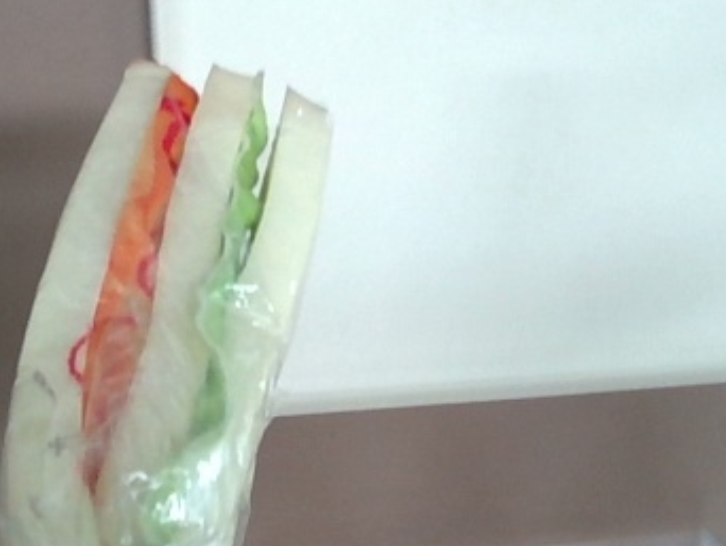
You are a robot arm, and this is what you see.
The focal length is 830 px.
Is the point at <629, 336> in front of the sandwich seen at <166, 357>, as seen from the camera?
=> No
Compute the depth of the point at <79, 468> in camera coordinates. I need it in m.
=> The estimated depth of the point at <79, 468> from the camera is 0.122 m.
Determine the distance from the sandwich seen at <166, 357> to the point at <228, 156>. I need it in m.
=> distance from the sandwich seen at <166, 357> to the point at <228, 156> is roughly 0.045 m
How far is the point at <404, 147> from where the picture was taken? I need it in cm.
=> In this image, the depth of the point at <404, 147> is roughly 43.6 cm.
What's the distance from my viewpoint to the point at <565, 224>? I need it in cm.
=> In this image, the depth of the point at <565, 224> is roughly 47.2 cm.
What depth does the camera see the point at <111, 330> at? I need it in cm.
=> The distance from the camera to the point at <111, 330> is 13.6 cm.
